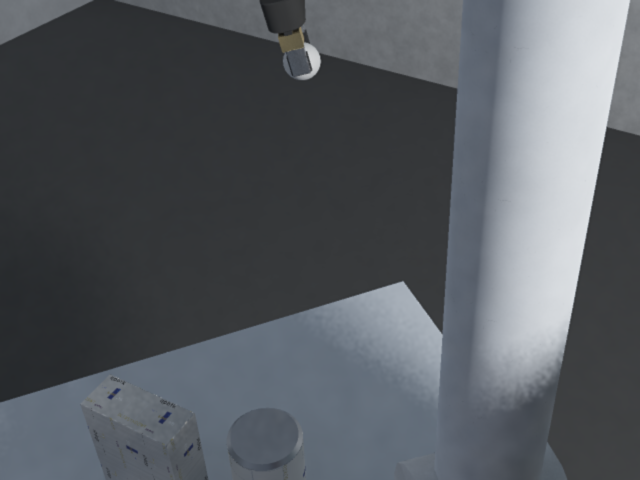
pixel x=340, y=297 distance from viewpoint - 2.31 m.
depth of pixel x=628, y=91 - 2.87 m.
pixel x=75, y=425/pixel x=451, y=101 closer to camera - Pixel x=75, y=425.
lens-to-pixel x=10, y=79 distance - 3.45 m.
